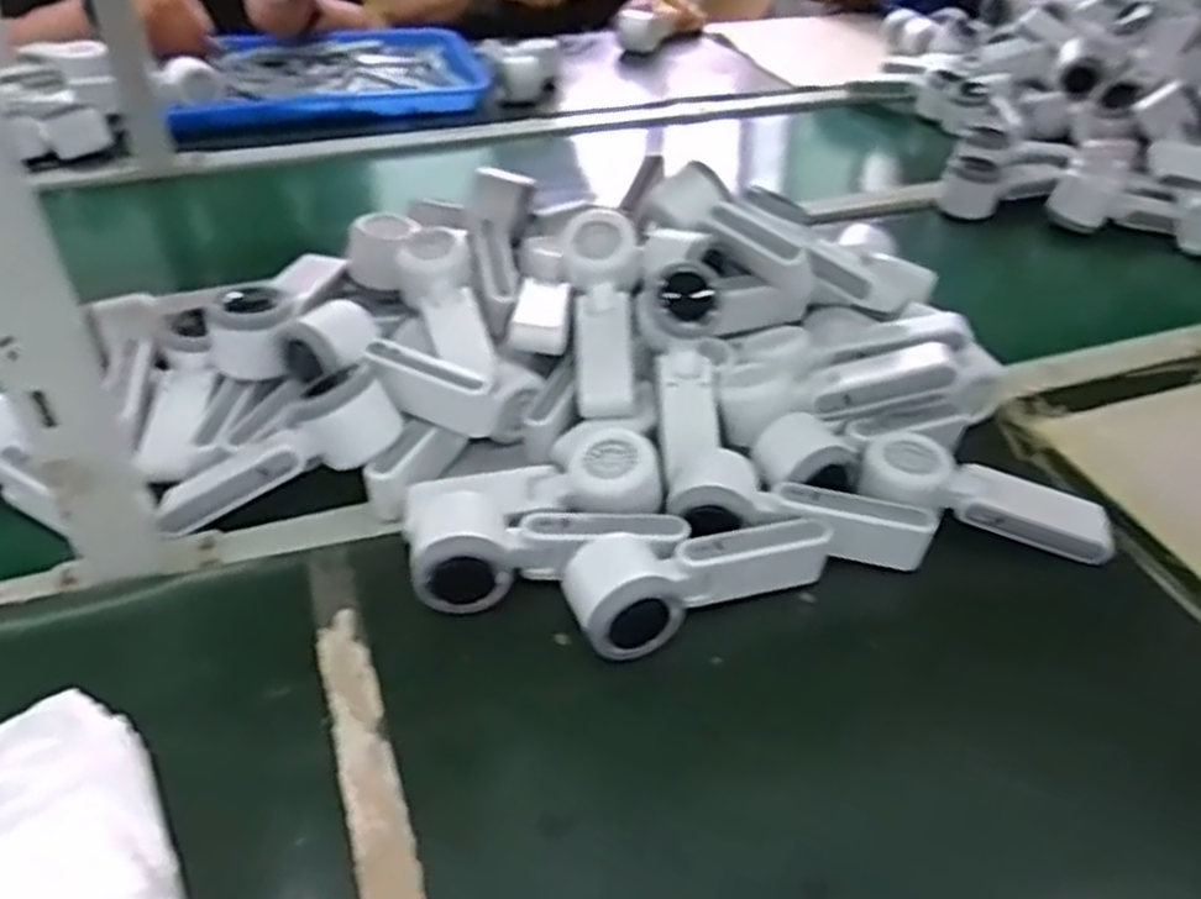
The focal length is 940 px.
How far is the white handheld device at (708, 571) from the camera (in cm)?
57.4
